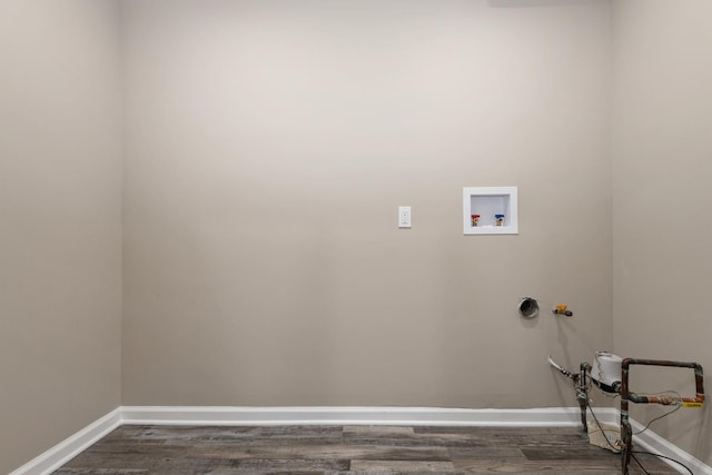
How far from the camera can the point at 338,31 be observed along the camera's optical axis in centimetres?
194

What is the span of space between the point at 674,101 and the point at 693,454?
1.57 metres

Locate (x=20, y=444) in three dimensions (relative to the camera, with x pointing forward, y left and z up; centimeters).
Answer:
(140, 140, -86)

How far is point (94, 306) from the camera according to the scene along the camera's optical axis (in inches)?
69.4

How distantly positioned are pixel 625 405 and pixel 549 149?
1.31m

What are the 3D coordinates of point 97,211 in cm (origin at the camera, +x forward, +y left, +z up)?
(179, 138, 14)

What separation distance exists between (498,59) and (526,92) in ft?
0.82

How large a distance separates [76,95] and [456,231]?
2.11 metres

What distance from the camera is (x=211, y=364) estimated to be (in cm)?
193

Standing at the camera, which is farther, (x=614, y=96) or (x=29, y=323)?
(x=614, y=96)

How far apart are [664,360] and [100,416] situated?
9.12ft

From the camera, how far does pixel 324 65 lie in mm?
1940

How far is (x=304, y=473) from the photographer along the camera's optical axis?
4.90 ft

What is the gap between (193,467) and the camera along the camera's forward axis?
1536 millimetres

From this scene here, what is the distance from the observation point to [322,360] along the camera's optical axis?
1.93 metres

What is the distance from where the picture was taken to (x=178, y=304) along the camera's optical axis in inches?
76.3

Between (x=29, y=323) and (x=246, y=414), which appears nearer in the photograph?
(x=29, y=323)

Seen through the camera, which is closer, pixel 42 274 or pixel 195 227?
pixel 42 274

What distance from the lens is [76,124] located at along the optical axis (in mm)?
1668

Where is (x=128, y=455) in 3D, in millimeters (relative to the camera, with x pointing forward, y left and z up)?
(1629, 1107, -1061)

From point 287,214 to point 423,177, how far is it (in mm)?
812
